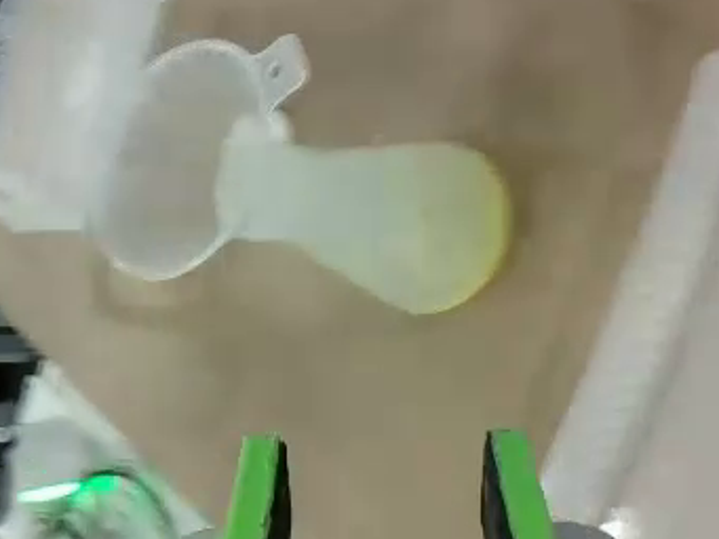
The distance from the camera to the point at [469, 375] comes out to four hundred fifty-four millimetres.
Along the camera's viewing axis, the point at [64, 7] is seven hundred eighty-seven millimetres out.
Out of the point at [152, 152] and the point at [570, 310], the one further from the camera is the point at [570, 310].
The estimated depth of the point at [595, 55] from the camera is four hundred twenty-three millimetres.
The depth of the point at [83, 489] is eight hundred eighty millimetres.
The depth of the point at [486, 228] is four hundred thirty-eight millimetres.
